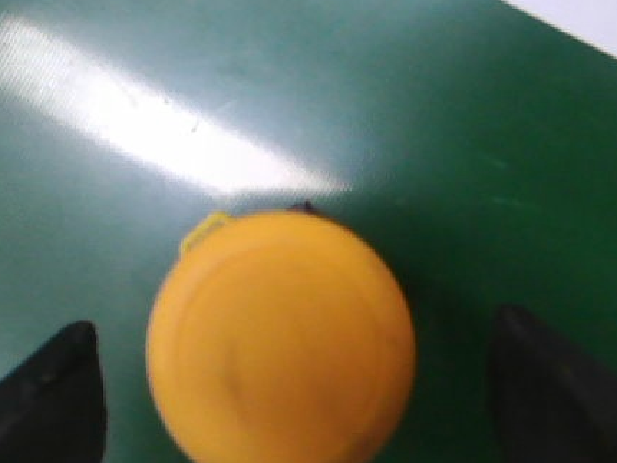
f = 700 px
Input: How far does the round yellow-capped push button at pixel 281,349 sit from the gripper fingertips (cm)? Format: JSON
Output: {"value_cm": 1.0}
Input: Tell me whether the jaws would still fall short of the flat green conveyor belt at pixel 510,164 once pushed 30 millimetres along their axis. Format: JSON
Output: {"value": true}
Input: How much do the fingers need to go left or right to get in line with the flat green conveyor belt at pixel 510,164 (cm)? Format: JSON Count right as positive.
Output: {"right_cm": 5.0}
